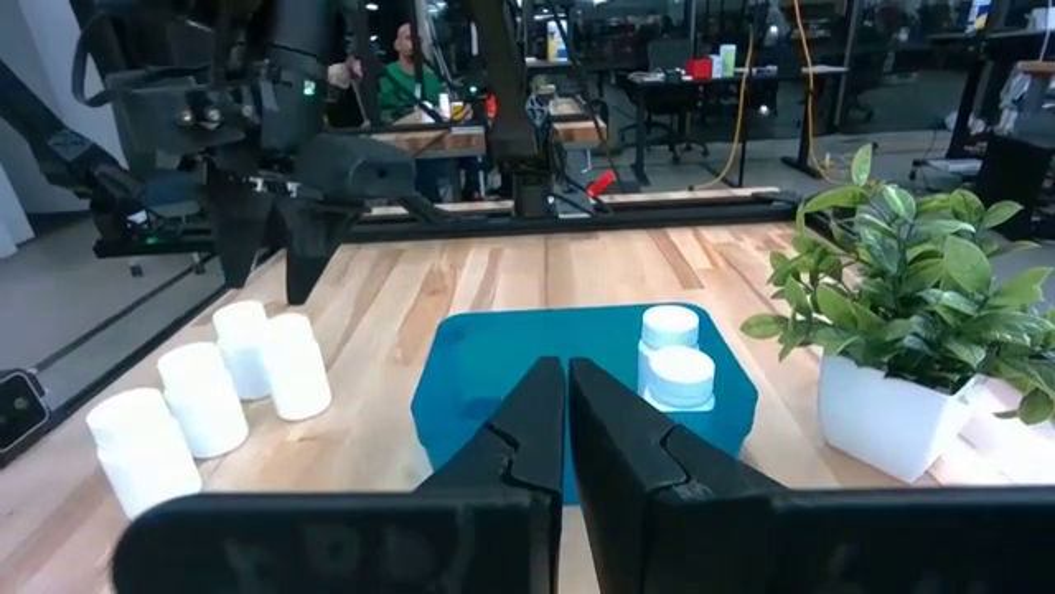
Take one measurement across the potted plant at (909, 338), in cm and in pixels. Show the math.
Real span ≈ 16.2 cm
Edge pixels: (862, 458), (968, 191)
Span in pixels = √((968 - 862)² + (458 - 191)²) = 287 px
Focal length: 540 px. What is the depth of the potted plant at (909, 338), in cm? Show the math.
Distance from the camera = focal length × real span / span in pixels = 540 × 16.2 / 287 = 30.5 cm
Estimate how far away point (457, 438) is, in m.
0.293
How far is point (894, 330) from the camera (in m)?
0.257
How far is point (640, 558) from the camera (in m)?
0.061
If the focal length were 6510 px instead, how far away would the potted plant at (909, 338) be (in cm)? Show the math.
Distance from the camera = focal length × real span / span in pixels = 6510 × 16.2 / 287 = 367.5 cm
